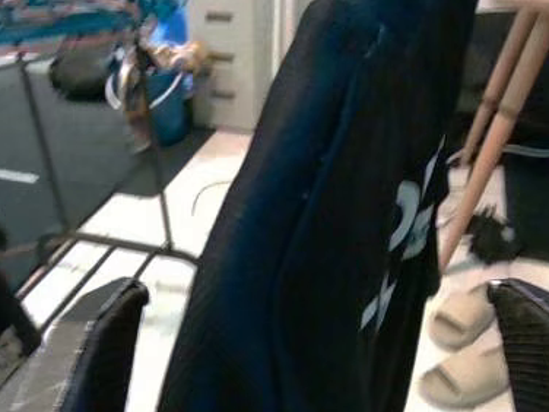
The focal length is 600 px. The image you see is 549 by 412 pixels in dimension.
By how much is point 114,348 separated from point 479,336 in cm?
127.7

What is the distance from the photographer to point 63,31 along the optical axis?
82.5 cm

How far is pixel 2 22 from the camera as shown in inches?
31.38

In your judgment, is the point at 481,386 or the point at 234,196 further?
the point at 481,386

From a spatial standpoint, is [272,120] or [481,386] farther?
[481,386]

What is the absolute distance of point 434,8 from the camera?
0.17 metres

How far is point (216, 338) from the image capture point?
0.09 meters

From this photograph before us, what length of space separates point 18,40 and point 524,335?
0.85m

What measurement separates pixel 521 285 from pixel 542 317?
1.1 centimetres

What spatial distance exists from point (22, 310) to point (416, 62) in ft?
1.93

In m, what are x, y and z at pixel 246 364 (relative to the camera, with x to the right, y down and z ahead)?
(-0.004, 0.025, 0.091)

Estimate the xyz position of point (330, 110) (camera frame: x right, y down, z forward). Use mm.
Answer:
(11, -18, 114)

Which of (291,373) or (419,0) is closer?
(291,373)

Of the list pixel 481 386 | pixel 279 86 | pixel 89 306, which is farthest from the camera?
pixel 481 386

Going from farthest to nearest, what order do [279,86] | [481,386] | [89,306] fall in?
[481,386] > [279,86] > [89,306]

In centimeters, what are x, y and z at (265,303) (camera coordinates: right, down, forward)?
(-0.2, 1.6, 9.5)

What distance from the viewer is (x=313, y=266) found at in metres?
0.10

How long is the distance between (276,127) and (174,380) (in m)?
0.05

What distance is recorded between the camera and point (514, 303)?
101mm

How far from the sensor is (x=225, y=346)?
0.09m

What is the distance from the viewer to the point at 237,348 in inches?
3.59

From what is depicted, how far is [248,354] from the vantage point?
0.09m
